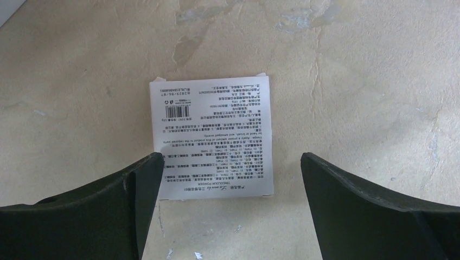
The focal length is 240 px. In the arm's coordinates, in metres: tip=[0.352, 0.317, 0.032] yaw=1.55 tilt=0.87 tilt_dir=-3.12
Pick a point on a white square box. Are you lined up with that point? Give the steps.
White square box: pixel (214, 138)
Spot straight below the gripper: (233, 154)
Offset right in the picture ≈ -0.013 m
Offset up in the picture ≈ 0.011 m
Picture right, in the arm's axes = (cos(yaw), sin(yaw)) = (cos(1.55), sin(1.55)) = (0.021, 1.000)
Picture up, in the arm's axes = (-sin(yaw), cos(yaw)) = (-1.000, 0.021)
Move = offset right × picture right + offset up × picture up = -0.013 × (0.021, 1.000) + 0.011 × (-1.000, 0.021) = (-0.011, -0.013) m
New position = tip + move = (0.352, 0.317) + (-0.011, -0.013) = (0.341, 0.304) m
Length of the move = √((-0.011)² + (-0.013)²) = 0.017 m
Lined up (within 0.02 m)? 0.017 < 0.02, so yes
